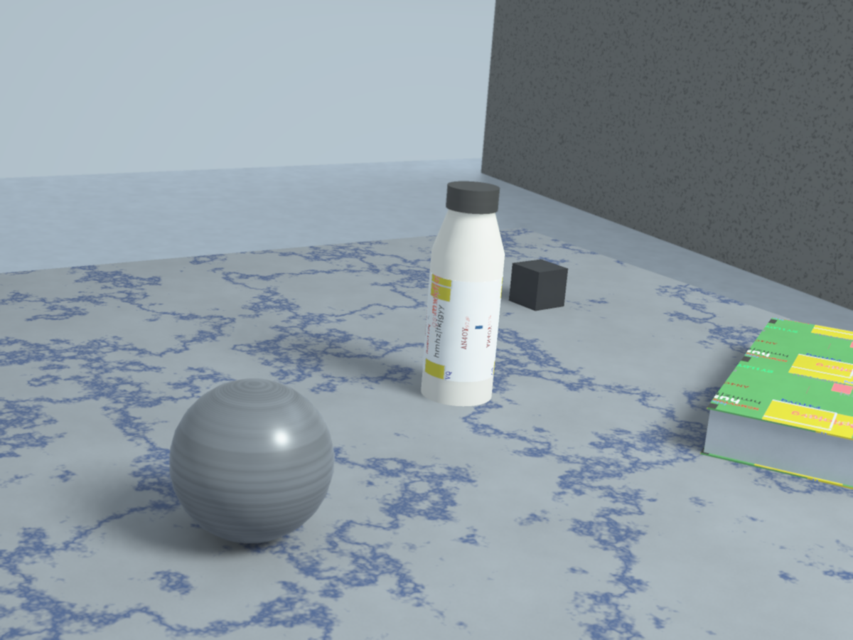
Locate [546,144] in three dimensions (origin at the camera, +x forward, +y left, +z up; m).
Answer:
(5.122, -0.520, 0.761)

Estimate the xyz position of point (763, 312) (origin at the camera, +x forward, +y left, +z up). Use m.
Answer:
(0.930, -0.265, 0.006)

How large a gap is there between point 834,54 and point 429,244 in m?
2.987

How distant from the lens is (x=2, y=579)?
46.6cm

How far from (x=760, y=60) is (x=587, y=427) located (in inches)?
140.22

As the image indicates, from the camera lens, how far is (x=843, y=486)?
612mm

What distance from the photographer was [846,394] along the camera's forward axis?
670mm

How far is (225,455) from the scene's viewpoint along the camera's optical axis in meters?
0.473

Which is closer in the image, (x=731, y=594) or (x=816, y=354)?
(x=731, y=594)

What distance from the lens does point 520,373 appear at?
0.748 meters

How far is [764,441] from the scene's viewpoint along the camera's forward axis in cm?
62.6

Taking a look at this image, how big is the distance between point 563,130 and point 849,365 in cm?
436.9

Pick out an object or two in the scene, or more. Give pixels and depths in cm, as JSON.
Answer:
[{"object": "bottle", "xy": [464, 298], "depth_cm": 66.6}]

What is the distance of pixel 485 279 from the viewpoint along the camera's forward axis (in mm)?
665

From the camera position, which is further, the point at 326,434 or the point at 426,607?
the point at 326,434

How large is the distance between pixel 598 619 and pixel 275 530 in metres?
0.136

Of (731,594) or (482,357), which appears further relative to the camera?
(482,357)

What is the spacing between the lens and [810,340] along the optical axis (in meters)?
0.768
